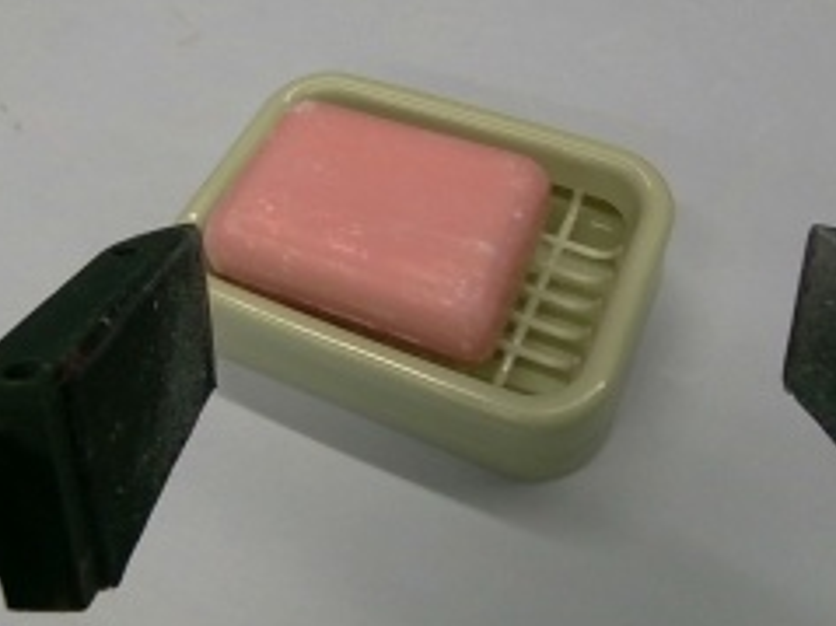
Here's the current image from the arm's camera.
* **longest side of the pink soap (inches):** 2.9
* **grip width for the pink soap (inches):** 2.1
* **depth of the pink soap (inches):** 7.2
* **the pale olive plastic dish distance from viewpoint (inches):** 6.6
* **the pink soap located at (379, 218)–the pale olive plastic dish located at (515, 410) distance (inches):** 2.2
